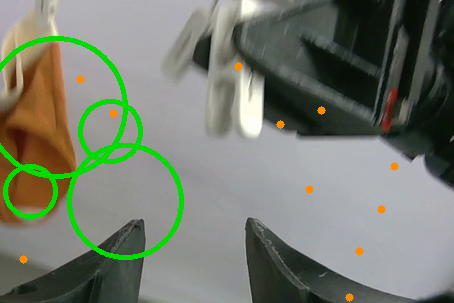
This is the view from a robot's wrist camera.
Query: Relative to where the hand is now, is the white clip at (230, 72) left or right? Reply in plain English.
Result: Right.
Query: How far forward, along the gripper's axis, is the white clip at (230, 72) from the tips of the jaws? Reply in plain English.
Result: Something like 3 cm.
